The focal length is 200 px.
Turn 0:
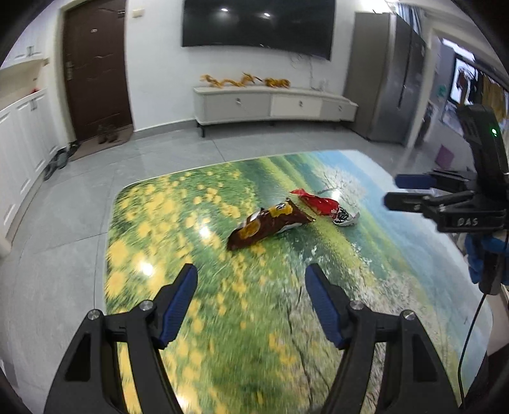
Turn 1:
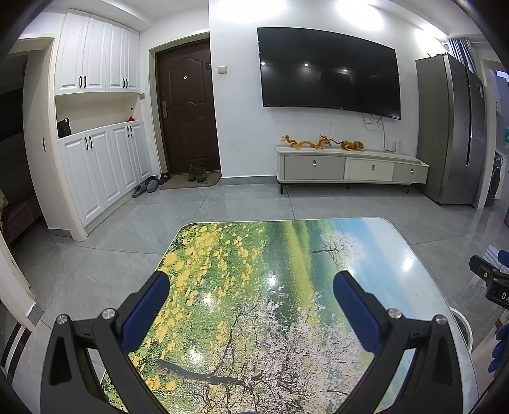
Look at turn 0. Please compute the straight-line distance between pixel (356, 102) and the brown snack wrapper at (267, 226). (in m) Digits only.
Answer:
2.521
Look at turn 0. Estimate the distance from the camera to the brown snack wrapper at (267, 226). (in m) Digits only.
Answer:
0.224
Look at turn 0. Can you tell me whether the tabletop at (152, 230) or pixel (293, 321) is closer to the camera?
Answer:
pixel (293, 321)
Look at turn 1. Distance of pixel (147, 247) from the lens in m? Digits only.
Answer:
1.222
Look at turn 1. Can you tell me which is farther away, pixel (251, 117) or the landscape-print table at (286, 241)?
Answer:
pixel (251, 117)
